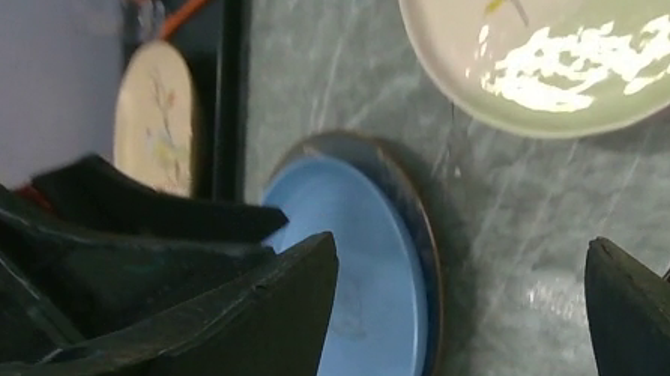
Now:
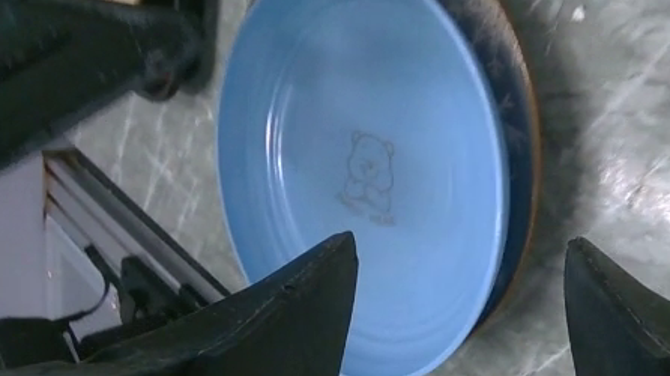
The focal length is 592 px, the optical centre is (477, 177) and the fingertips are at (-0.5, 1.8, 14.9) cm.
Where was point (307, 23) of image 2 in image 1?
[298, 204]
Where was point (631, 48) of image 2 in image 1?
[489, 188]
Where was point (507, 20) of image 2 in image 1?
[411, 184]
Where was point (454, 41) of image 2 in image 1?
[380, 203]
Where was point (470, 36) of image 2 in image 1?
[394, 198]
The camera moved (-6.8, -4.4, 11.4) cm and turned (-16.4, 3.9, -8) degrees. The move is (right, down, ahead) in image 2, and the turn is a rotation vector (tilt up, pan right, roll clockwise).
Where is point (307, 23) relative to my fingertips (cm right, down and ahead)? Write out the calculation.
Same point in image 1: (298, 204)
Lens distortion: small
With the camera's turn undone = (298, 204) rotated by (16.4, -3.9, 8) degrees = (256, 1)
Shift in x = 256 - 307 = -51 px
Pixels from centre = 256 - 477 = -221 px
Depth = (focal length * move right - pixels from centre * move ahead) / shift = (592 * (-6.8) - (-221) * 11.4) / (-51) = (-4025.6 - (-2519.4)) / (-51) = -1506.2 / (-51) = 29.5 cm
Right of the camera = (x - centre x) * depth / focal length = (307 - 477) * 29.5 / 592 = -8.5 cm
Down from the camera = (y - centre y) * depth / focal length = (23 - 177) * 29.5 / 592 = -7.7 cm
From the fingertips = (right, down, depth) - fingertips = (-8.5, -7.7, 29.5) - (-0.5, 1.8, 14.9) = (-8.0, -9.5, 14.6) cm
Between the fingers? no
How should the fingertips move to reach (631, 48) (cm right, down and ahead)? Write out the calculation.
Same point in image 1: (489, 188)
Lens distortion: small
With the camera's turn undone = (489, 188) rotated by (16.4, -3.9, 8) degrees = (459, 14)
Shift in x = 459 - 631 = -172 px
Pixels from centre = 459 - 477 = -18 px
Depth = (focal length * move right - pixels from centre * move ahead) / shift = (592 * (-6.8) - (-18) * 11.4) / (-172) = (-4025.6 - (-205.2)) / (-172) = -3820.4 / (-172) = 22.2 cm
Right of the camera = (x - centre x) * depth / focal length = (631 - 477) * 22.2 / 592 = 5.8 cm
Down from the camera = (y - centre y) * depth / focal length = (48 - 177) * 22.2 / 592 = -4.8 cm
From the fingertips = (right, down, depth) - fingertips = (5.8, -4.8, 22.2) - (-0.5, 1.8, 14.9) = (6.3, -6.6, 7.3) cm
Between the fingers? no
